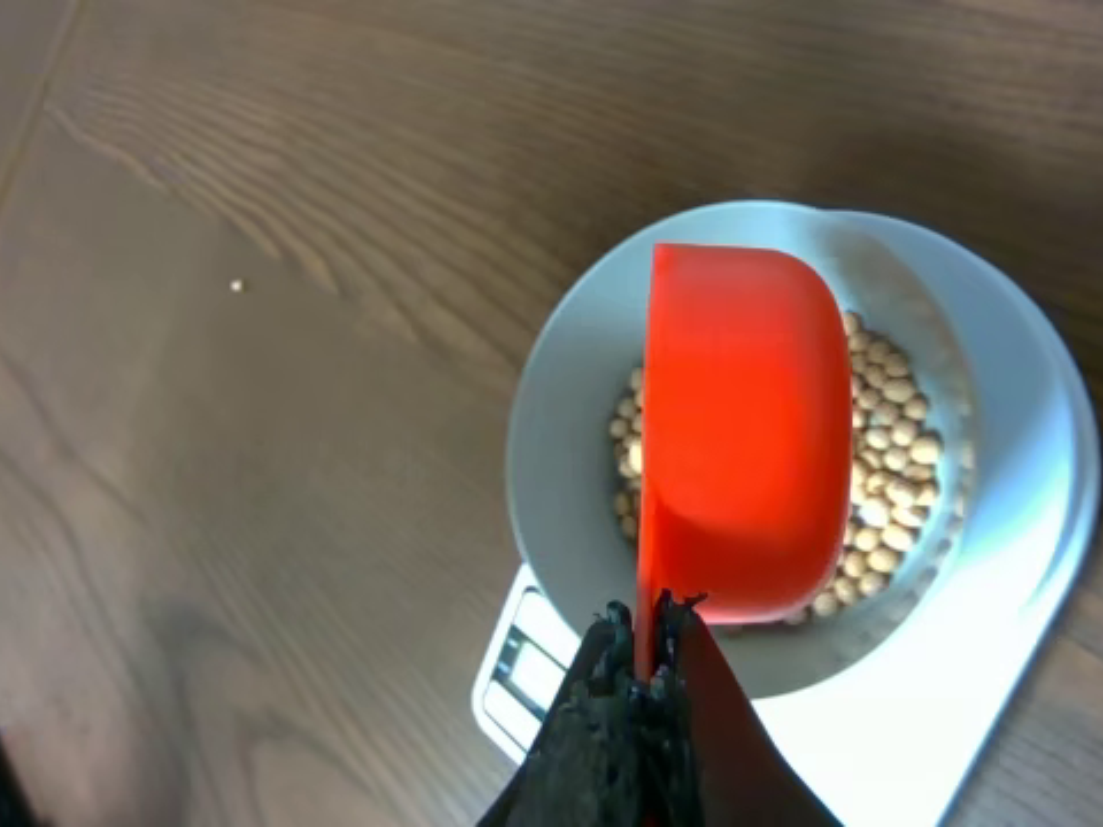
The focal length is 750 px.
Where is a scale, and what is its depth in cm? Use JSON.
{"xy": [878, 733], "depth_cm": 20.2}
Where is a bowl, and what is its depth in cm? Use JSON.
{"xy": [577, 552], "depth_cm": 21.0}
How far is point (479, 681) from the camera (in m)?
0.283
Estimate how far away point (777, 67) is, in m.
0.282
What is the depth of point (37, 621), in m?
0.499
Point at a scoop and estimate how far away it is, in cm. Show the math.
Position in the image: (747, 377)
Endpoints: (740, 622), (753, 248)
Size in the image = sqrt((753 - 740)^2 + (622 - 248)^2) = 374 px
Actual size: about 6.2 cm
Distance = focal length * actual size / size in the image = 750 * 6.2 / 374 = 12.4 cm
